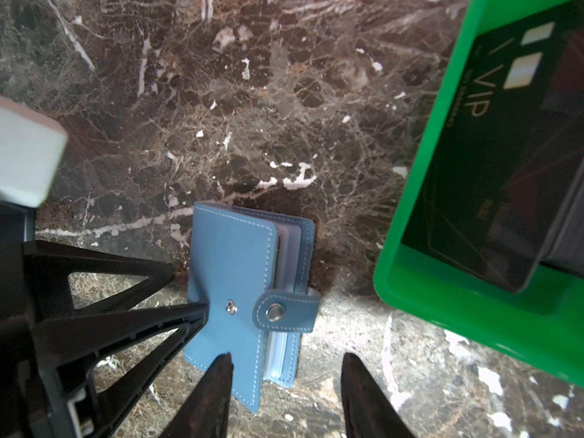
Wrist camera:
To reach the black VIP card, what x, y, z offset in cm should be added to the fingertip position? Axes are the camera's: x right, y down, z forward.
[9.6, -10.6, -0.4]
